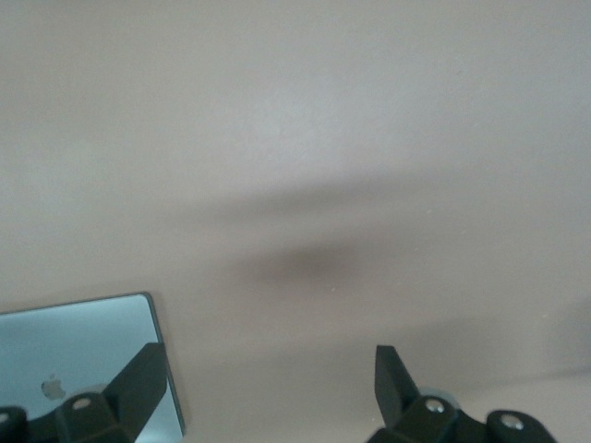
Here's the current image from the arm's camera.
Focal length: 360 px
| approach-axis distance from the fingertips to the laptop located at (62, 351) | 28 cm. |
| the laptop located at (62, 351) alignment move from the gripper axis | Left by 29 cm, down by 14 cm. |
